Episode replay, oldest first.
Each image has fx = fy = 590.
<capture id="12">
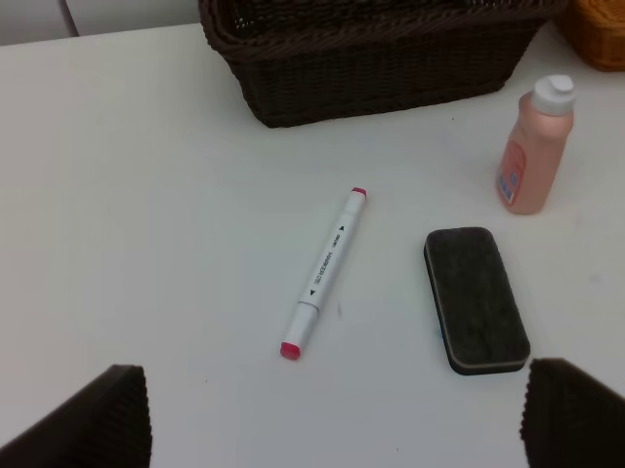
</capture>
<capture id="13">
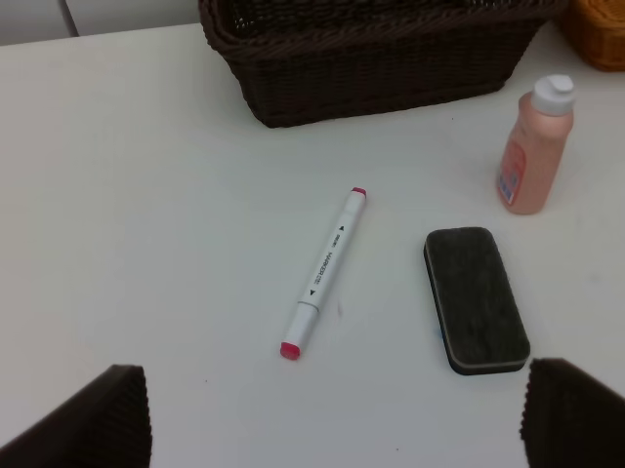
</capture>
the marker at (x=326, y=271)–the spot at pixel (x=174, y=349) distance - 12.5 cm
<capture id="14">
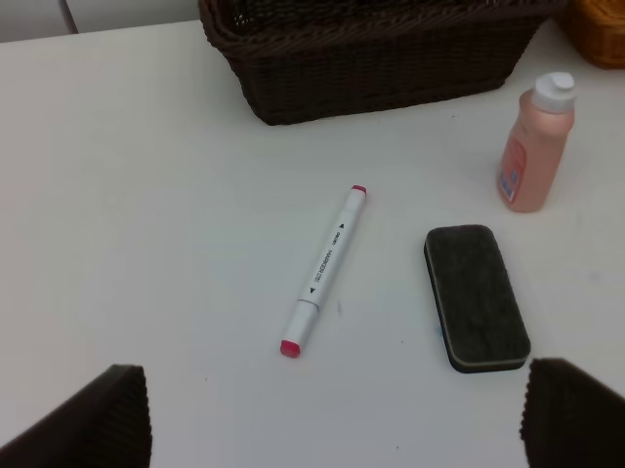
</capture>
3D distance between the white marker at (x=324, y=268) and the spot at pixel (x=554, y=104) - 19.7 cm
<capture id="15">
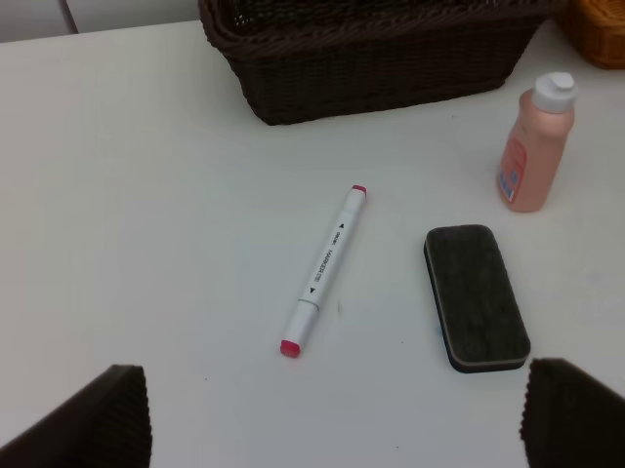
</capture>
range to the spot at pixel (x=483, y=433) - 38.4 cm
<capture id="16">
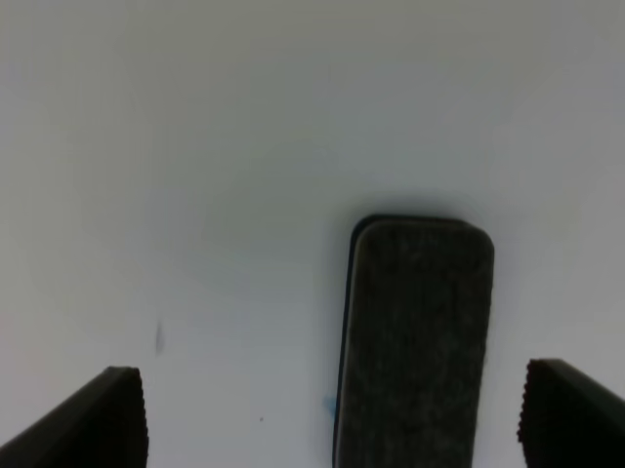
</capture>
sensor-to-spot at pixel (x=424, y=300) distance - 21.0 cm
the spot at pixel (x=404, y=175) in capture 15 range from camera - 51.8 cm
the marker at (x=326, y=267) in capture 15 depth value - 45.1 cm
